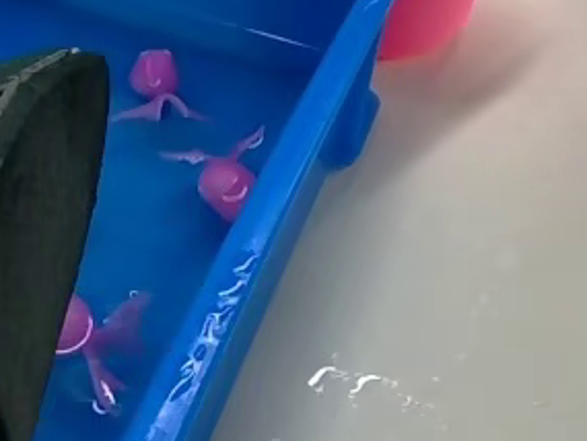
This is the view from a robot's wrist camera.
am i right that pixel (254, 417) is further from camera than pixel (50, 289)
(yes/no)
Yes
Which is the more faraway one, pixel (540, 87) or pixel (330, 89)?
Pixel (540, 87) is more distant.
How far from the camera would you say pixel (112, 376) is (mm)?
Roughly 222 mm from the viewpoint.
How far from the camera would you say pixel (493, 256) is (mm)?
The camera is 279 mm from pixel (493, 256).
